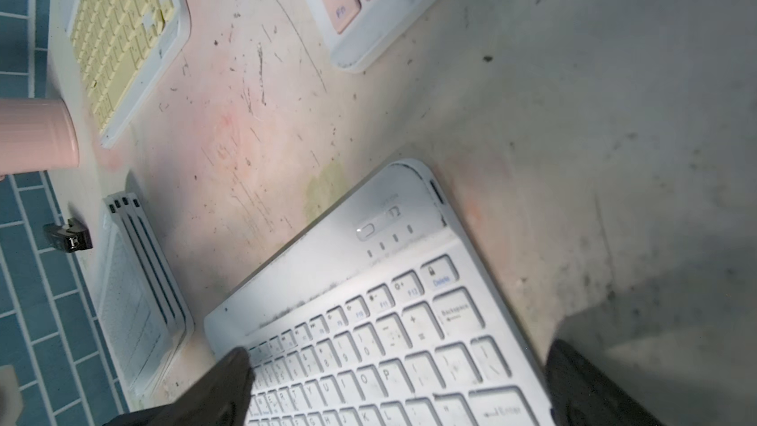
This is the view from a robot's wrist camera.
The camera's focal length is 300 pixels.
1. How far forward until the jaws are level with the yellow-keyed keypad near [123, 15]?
About 7.9 in, forward only.
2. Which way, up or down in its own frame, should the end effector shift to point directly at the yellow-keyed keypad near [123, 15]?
It's up.
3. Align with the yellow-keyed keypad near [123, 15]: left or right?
Looks like left.
